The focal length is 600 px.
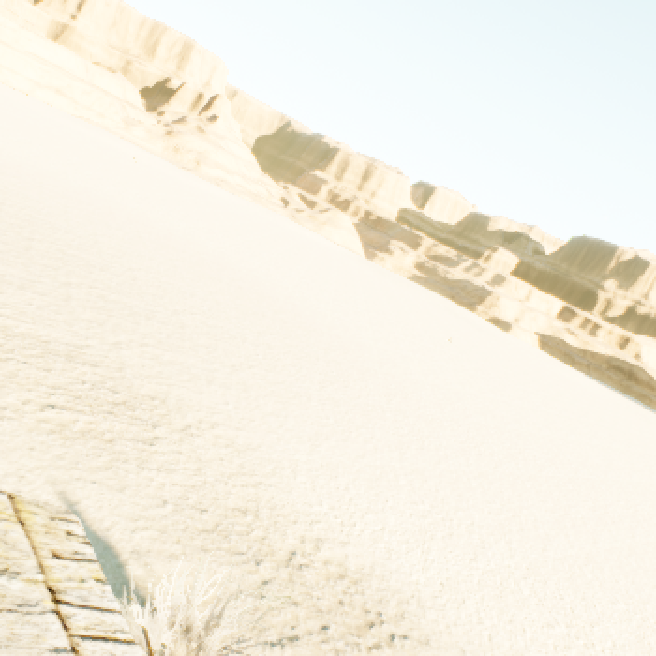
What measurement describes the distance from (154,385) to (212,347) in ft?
15.5

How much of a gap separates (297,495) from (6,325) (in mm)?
7014

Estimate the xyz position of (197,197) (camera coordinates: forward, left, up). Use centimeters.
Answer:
(6345, 1390, 1333)

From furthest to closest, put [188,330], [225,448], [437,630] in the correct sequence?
1. [188,330]
2. [225,448]
3. [437,630]

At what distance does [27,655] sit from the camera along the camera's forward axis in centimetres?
161

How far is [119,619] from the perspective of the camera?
2.05m

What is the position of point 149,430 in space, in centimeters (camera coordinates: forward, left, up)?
(1084, 339, -194)

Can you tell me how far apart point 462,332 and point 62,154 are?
135 feet

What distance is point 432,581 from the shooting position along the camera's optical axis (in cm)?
1081

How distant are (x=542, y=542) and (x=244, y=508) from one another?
373 inches

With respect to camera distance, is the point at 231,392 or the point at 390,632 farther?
the point at 231,392

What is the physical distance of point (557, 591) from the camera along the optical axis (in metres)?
13.3

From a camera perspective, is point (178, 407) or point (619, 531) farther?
point (619, 531)

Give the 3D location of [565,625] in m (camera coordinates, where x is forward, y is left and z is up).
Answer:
(11.89, -4.66, -5.94)

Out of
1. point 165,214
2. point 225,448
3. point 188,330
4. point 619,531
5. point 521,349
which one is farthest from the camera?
point 521,349

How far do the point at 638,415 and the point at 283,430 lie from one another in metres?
69.8

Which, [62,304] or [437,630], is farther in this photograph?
[62,304]

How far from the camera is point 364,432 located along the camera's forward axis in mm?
17143

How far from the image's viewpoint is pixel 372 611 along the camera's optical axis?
8950 millimetres

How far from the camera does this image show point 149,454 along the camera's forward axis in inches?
394

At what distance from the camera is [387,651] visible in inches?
324

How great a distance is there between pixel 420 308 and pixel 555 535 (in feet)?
169

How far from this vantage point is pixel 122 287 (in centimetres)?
1884
